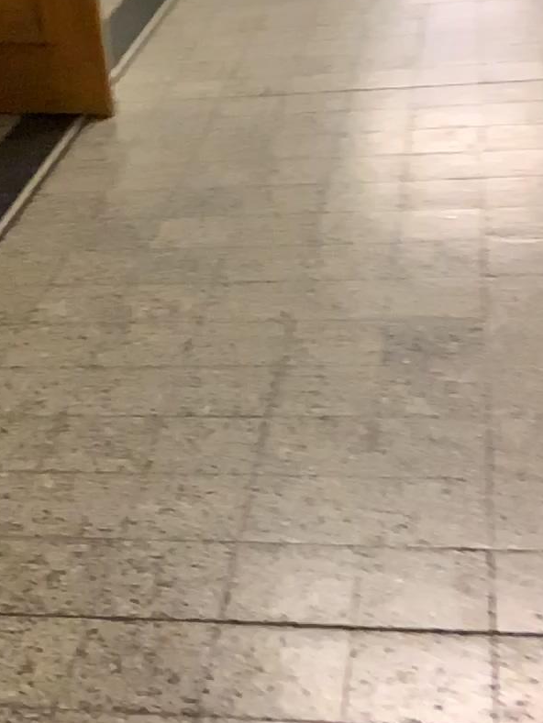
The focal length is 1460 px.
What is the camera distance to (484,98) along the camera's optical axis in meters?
4.31

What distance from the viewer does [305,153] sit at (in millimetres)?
4038

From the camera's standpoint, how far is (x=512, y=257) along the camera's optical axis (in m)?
3.33

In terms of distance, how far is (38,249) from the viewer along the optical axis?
3.60 m

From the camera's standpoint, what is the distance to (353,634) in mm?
2208

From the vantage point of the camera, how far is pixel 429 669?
2.13 meters

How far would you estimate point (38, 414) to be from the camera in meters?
2.86

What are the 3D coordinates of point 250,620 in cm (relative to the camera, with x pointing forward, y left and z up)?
(225, 3, -39)

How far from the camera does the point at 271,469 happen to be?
8.62 feet

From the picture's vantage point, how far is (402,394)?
9.27ft
